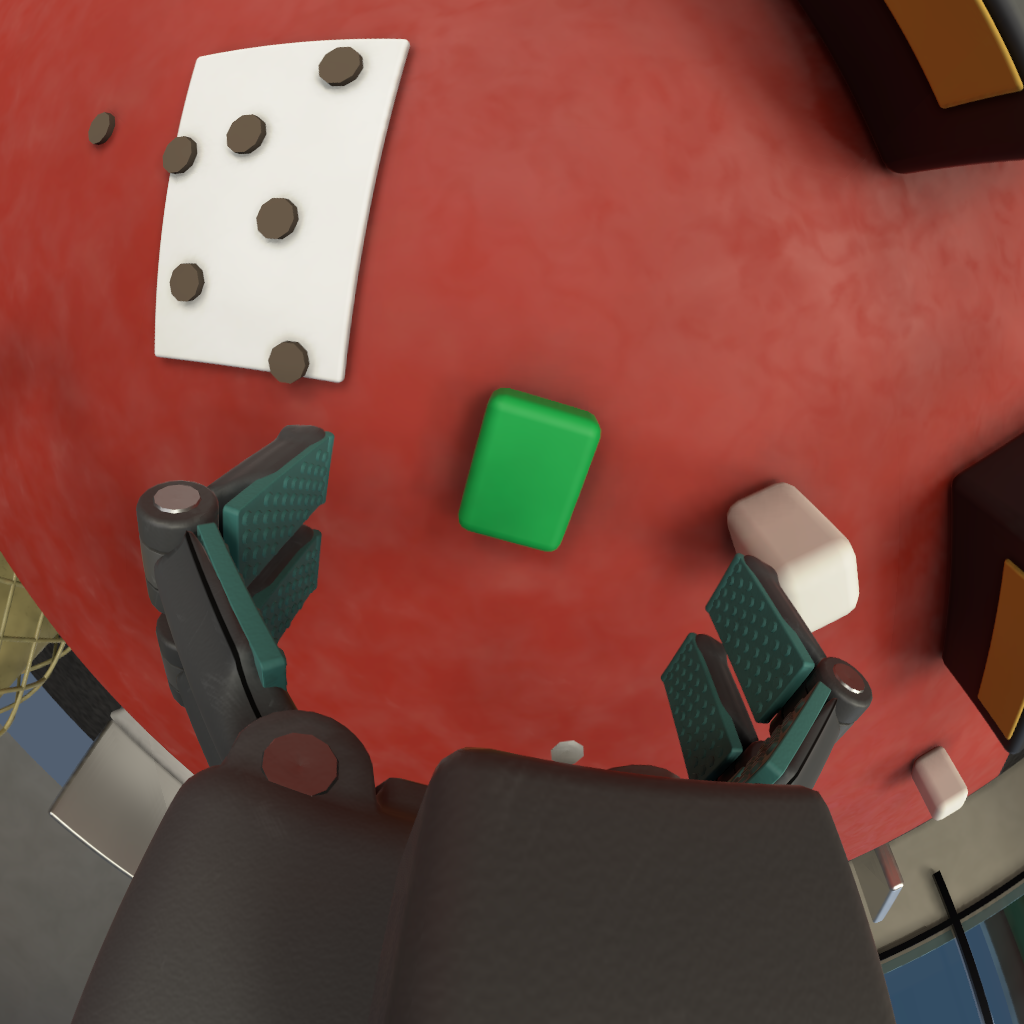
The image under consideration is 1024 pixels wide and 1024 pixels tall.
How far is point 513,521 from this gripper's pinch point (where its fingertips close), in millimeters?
129

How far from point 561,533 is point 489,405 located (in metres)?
0.080

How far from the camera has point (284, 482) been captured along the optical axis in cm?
9.6

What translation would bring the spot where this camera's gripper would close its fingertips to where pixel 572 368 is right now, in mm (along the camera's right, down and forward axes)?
(30, -93, 119)

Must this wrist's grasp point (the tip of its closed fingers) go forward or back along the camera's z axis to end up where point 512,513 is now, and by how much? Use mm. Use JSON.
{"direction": "forward", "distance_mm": 126}

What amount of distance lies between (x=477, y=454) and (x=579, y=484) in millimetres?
55

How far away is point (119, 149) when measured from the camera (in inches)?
7.42

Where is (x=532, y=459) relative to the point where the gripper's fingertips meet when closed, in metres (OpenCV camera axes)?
(0.008, -0.043, 0.112)

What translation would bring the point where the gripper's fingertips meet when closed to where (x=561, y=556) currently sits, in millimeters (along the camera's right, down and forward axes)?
(29, 11, 172)

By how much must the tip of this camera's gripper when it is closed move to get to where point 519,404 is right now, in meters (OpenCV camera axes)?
(0.002, -0.069, 0.102)

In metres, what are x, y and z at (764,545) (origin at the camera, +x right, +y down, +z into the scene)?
(0.130, 0.017, 0.231)

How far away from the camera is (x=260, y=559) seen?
0.094m

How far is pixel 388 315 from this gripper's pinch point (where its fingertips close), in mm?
178

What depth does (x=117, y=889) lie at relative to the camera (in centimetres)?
245.1

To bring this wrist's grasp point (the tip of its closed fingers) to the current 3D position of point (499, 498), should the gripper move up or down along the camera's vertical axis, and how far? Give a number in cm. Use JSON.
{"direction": "up", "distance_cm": 2.4}

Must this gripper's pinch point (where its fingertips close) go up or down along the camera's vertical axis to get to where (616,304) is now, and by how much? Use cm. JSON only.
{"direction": "up", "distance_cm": 12.5}

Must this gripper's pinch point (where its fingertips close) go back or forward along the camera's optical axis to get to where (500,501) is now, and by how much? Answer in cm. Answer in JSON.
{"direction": "forward", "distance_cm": 12.3}

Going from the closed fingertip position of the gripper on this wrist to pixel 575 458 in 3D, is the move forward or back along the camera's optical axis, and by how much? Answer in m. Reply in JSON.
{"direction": "forward", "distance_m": 0.111}

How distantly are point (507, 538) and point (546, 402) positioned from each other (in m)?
0.076

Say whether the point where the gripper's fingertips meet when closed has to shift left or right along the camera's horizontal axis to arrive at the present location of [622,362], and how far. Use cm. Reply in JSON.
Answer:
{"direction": "right", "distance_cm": 5.7}
